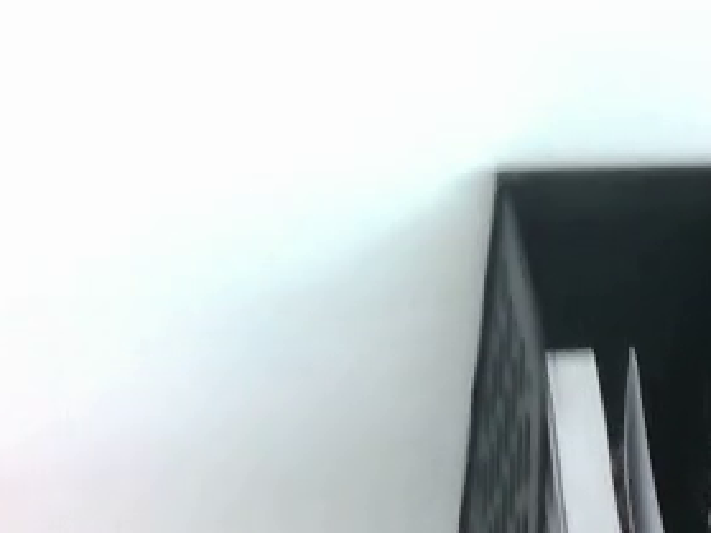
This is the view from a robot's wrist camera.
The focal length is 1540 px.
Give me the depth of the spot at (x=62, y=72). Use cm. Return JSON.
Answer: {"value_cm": 51}
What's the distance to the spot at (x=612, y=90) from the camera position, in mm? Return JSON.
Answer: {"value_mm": 532}
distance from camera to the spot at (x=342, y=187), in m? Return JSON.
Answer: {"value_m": 0.55}
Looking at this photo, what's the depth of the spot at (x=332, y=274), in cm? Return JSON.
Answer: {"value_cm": 57}
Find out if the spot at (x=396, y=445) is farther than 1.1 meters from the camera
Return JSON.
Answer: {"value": false}
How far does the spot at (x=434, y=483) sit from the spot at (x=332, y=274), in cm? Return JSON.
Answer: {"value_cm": 12}
